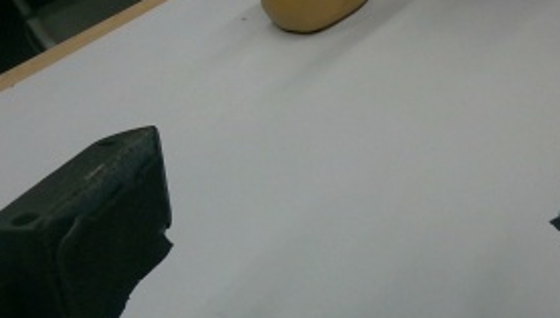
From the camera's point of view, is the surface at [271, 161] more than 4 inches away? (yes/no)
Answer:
yes
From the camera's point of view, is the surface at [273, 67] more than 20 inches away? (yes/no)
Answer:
no
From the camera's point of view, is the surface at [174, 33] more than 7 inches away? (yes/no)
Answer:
yes
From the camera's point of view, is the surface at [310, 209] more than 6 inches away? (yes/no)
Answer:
yes
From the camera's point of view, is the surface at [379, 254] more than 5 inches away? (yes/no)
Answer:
yes
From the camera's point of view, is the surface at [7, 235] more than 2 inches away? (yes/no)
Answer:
yes
